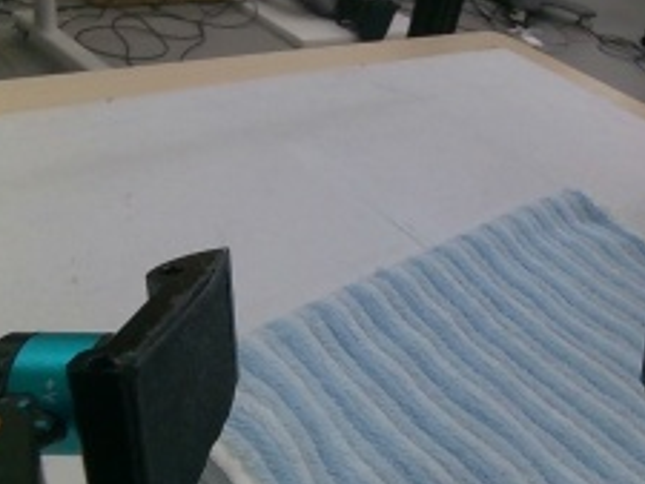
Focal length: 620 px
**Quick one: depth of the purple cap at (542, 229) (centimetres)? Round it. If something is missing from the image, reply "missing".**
missing

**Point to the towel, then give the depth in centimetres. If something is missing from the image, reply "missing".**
(491, 419), 23 centimetres

